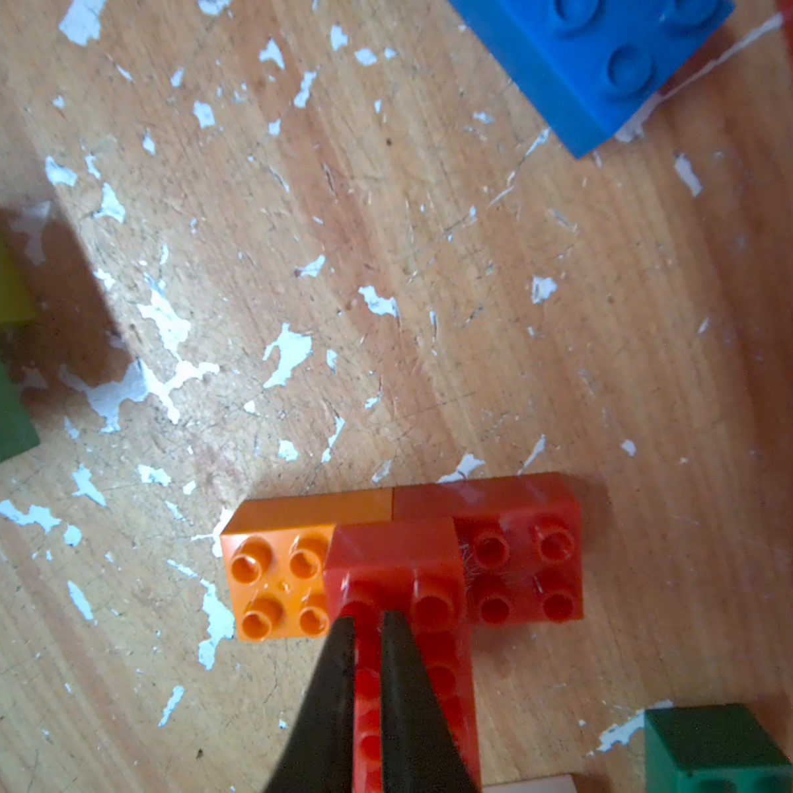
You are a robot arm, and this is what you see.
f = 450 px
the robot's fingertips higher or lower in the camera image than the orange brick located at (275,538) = lower
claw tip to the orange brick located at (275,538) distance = 3.9 cm
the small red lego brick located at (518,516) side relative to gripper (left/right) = right
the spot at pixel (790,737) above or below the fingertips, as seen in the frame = below
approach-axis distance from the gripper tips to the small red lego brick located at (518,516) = 2.7 cm
